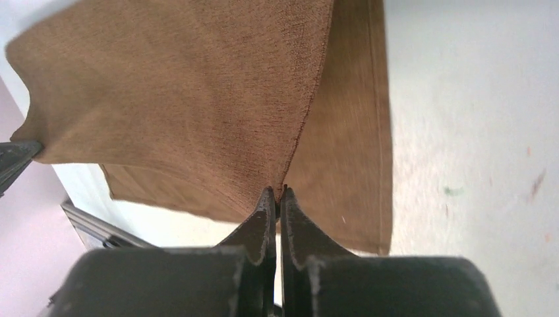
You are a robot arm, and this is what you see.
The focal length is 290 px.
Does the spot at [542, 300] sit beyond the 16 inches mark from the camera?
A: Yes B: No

B

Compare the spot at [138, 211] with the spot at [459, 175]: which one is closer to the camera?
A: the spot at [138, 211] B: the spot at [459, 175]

B

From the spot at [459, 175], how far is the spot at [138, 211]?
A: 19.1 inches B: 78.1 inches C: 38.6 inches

A

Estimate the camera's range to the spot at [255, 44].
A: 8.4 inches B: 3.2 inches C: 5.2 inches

A

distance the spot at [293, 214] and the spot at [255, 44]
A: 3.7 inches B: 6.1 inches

B

